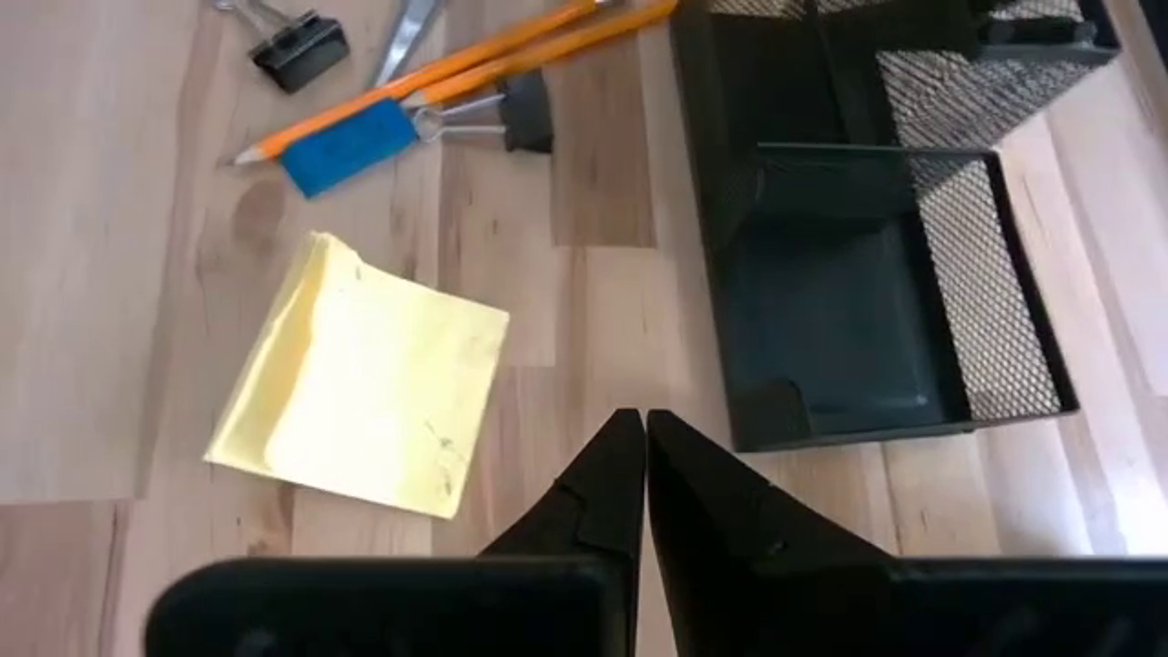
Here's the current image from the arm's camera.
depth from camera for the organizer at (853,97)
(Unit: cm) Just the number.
23.6

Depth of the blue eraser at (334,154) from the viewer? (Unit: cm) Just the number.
22.4

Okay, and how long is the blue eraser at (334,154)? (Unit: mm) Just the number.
50

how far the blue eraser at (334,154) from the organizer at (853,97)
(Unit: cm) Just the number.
20.3

